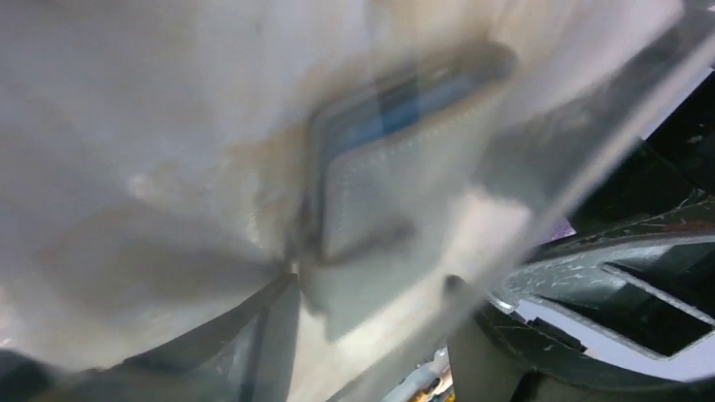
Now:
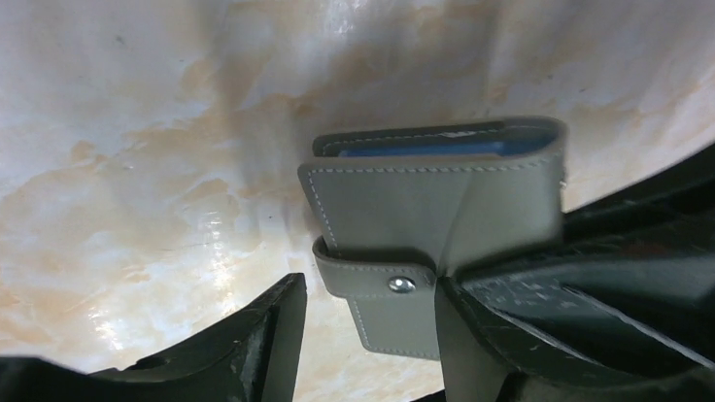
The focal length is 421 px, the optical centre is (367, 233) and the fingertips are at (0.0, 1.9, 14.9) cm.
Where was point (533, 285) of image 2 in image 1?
[577, 267]
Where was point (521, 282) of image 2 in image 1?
[568, 264]
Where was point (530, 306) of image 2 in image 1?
[563, 286]
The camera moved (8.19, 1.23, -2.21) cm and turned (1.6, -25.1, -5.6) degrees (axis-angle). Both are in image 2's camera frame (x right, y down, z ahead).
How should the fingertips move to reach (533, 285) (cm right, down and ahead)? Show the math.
Match in image 1: (577, 267)
Lens distortion: small
Corrected for the turn = (577, 267) rotated by (-1.6, 25.1, 5.6) degrees = (892, 338)
Shift in x = 892 - 533 = 359 px
Pixels from centre = 892 - 367 = 525 px
Depth = (focal length * move right - pixels from centre * move ahead) / shift = (421 * 8.19 - 525 * (-2.21)) / 359 = (3447.99 - (-1160.25)) / 359 = 4608.24 / 359 = 12.8 cm
Right of the camera = (x - centre x) * depth / focal length = (533 - 367) * 12.8 / 421 = 5.0 cm
Down from the camera = (y - centre y) * depth / focal length = (285 - 233) * 12.8 / 421 = 1.6 cm
Offset = (right, down, depth) - fingertips = (5.0, 1.6, 12.8) - (0.0, 1.9, 14.9) = (5.0, -0.3, -2.1) cm
Would closing now pinch that exact spot? no
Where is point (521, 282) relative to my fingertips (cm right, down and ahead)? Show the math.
Match in image 1: (568, 264)
Lens distortion: small
Corrected for the turn = (568, 264) rotated by (-1.6, 25.1, 5.6) degrees = (874, 331)
Shift in x = 874 - 521 = 353 px
Pixels from centre = 874 - 367 = 507 px
Depth = (focal length * move right - pixels from centre * move ahead) / shift = (421 * 8.19 - 507 * (-2.21)) / 353 = (3447.99 - (-1120.47)) / 353 = 4568.46 / 353 = 12.9 cm
Right of the camera = (x - centre x) * depth / focal length = (521 - 367) * 12.9 / 421 = 4.7 cm
Down from the camera = (y - centre y) * depth / focal length = (282 - 233) * 12.9 / 421 = 1.5 cm
Offset = (right, down, depth) - fingertips = (4.7, 1.5, 12.9) - (0.0, 1.9, 14.9) = (4.7, -0.4, -2.0) cm
Would closing now pinch that exact spot? no
